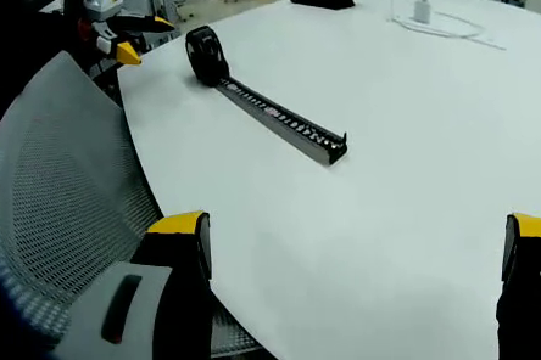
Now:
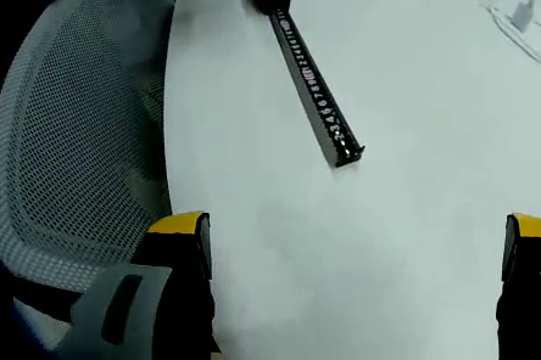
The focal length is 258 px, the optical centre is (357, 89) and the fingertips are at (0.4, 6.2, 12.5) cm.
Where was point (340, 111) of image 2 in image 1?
[312, 122]
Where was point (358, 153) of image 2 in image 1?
[343, 144]
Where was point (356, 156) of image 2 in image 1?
[342, 147]
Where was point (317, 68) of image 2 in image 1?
[277, 104]
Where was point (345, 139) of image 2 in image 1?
[326, 138]
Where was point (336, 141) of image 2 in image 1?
[321, 143]
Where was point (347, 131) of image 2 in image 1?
[326, 132]
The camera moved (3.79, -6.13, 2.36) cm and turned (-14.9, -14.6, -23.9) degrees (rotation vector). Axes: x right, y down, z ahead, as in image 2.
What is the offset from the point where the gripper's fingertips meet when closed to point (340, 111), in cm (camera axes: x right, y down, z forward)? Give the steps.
Match in image 1: (312, 122)
Lens distortion: small
With the camera's turn undone = (312, 122) rotated by (14.9, 14.6, 23.9) degrees = (381, 49)
Shift in y = 49 - 111 = -62 px
Pixels from centre = 49 - 89 = -40 px
Depth = (focal length * move down - pixels from centre * move ahead) / shift = (258 * (-6.13) - (-40) * 2.36) / (-62) = (-1581.54 - (-94.4)) / (-62) = -1487.14 / (-62) = 24.0 cm
Right of the camera = (x - centre x) * depth / focal length = (340 - 357) * 24.0 / 258 = -1.6 cm
Down from the camera = (y - centre y) * depth / focal length = (111 - 89) * 24.0 / 258 = 2.0 cm
Offset = (right, down, depth) - fingertips = (-1.6, 2.0, 24.0) - (0.4, 6.2, 12.5) = (-2.0, -4.2, 11.5) cm
Is that point where the fingertips would close? no
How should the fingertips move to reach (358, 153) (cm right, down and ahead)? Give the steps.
Match in image 1: (343, 144)
Lens distortion: small
With the camera's turn undone = (343, 144) rotated by (14.9, 14.6, 23.9) degrees = (400, 81)
Shift in y = 81 - 153 = -72 px
Pixels from centre = 81 - 89 = -8 px
Depth = (focal length * move down - pixels from centre * move ahead) / shift = (258 * (-6.13) - (-8) * 2.36) / (-72) = (-1581.54 - (-18.88)) / (-72) = -1562.66 / (-72) = 21.7 cm
Right of the camera = (x - centre x) * depth / focal length = (358 - 357) * 21.7 / 258 = 0.1 cm
Down from the camera = (y - centre y) * depth / focal length = (153 - 89) * 21.7 / 258 = 5.4 cm
Offset = (right, down, depth) - fingertips = (0.1, 5.4, 21.7) - (0.4, 6.2, 12.5) = (-0.3, -0.8, 9.2) cm
Is that point where the fingertips would close? no
